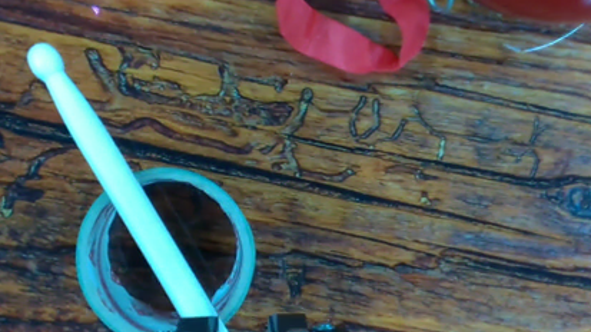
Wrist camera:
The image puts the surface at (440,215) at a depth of 15 inches.
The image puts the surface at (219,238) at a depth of 14 inches.
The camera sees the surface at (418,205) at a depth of 15 inches.
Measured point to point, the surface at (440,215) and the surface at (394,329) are 3 inches apart.
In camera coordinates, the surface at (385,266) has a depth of 15 inches.
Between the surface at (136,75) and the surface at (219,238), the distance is 4 inches.
